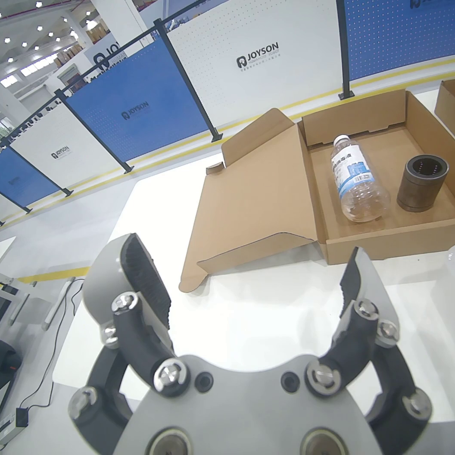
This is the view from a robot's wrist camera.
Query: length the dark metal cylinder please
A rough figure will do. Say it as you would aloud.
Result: Eighty-three millimetres
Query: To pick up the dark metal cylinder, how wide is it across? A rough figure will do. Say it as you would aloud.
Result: Fifty-one millimetres
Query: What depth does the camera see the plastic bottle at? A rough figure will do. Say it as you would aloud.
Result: Two hundred ninety-two millimetres
